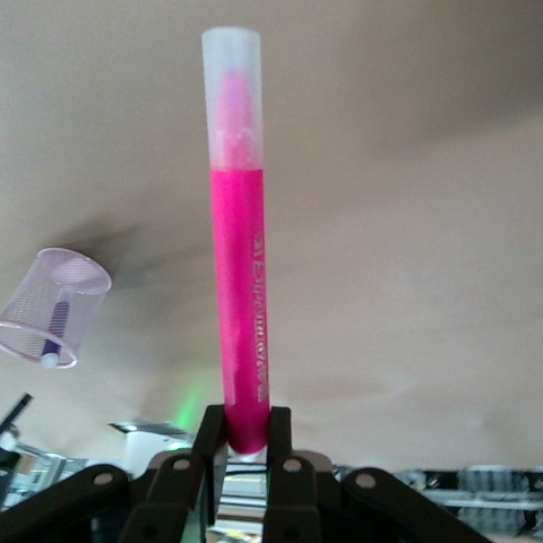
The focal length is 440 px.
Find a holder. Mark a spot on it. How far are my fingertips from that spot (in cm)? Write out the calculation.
Where the fingertips would meet: pixel (251, 432), depth ≈ 16.4 cm
Holder: pixel (49, 309), depth ≈ 41.7 cm
Ahead = object depth - fingertip depth = 41.7 - 16.4 = 25.3 cm
Right of the fingertips ≈ -21.0 cm
Down from the fingertips ≈ -2.5 cm
Straight-line distance = √(ahead² + right² + down²) = √(25.3² + (-21.0)² + (-2.5)²) = 33.0 cm
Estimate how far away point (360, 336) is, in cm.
49.1
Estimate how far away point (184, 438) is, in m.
0.965
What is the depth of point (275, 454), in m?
0.125
